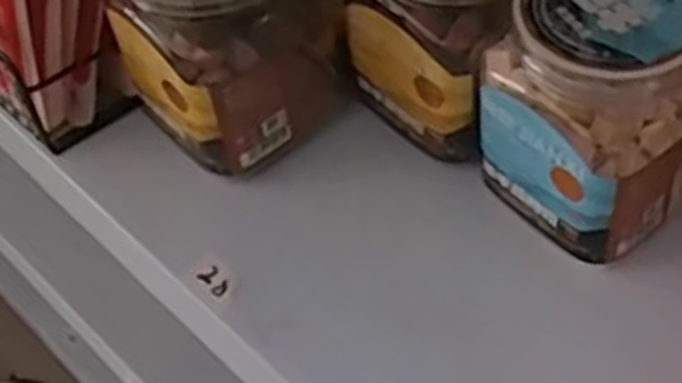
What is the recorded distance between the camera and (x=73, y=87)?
523 millimetres

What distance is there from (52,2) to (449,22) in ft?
0.639

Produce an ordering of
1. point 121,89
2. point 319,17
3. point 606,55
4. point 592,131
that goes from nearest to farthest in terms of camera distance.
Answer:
1. point 606,55
2. point 592,131
3. point 319,17
4. point 121,89

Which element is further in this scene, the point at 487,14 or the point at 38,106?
the point at 38,106

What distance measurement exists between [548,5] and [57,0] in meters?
0.243

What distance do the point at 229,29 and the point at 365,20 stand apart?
69 mm

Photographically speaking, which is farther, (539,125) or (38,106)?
(38,106)

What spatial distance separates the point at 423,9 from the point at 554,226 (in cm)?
11.8

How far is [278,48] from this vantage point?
0.482 meters

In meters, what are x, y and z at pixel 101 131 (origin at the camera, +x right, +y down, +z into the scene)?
(-0.127, -0.032, 0.533)

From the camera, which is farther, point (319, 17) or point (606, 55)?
point (319, 17)

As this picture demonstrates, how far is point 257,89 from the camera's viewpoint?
46.5 centimetres

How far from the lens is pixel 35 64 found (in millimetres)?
502

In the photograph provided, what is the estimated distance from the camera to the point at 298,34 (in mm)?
482

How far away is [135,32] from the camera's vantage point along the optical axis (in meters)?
0.476

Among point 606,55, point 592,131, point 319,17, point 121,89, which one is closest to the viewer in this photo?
point 606,55

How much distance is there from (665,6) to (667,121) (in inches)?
2.18

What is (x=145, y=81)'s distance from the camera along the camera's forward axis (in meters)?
0.488

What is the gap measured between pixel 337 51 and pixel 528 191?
128 millimetres

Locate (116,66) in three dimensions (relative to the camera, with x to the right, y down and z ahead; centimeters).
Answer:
(-11.7, -6.6, 52.1)

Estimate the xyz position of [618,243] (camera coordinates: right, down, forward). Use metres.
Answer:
(0.127, 0.024, 0.435)

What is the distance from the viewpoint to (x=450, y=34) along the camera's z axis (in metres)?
0.442

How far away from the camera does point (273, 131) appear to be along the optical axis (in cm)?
48.7
